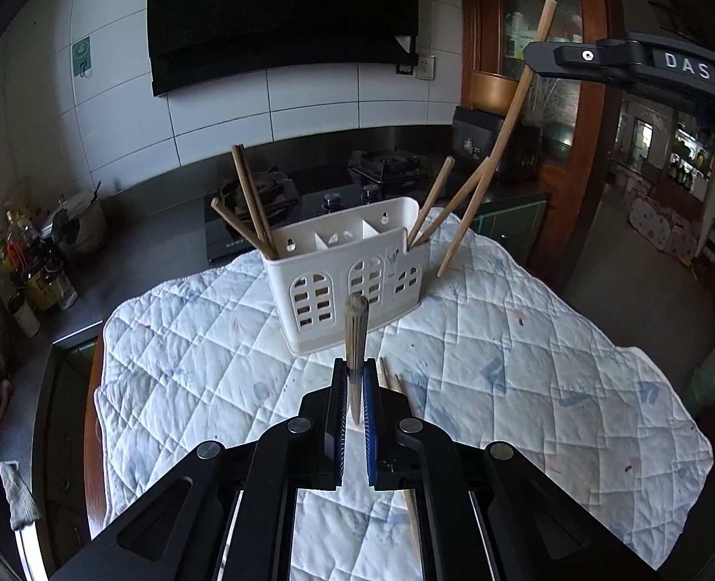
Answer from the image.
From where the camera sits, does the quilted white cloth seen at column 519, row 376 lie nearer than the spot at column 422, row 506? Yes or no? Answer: No.
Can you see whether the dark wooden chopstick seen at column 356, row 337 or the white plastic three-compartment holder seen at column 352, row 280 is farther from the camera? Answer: The white plastic three-compartment holder.
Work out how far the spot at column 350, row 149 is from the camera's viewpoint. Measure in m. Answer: Roughly 1.000 m.
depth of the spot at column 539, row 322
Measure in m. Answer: Roughly 0.376 m.
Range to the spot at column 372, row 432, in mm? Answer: Roughly 79 mm.
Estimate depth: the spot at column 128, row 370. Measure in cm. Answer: Roughly 31.9 cm.
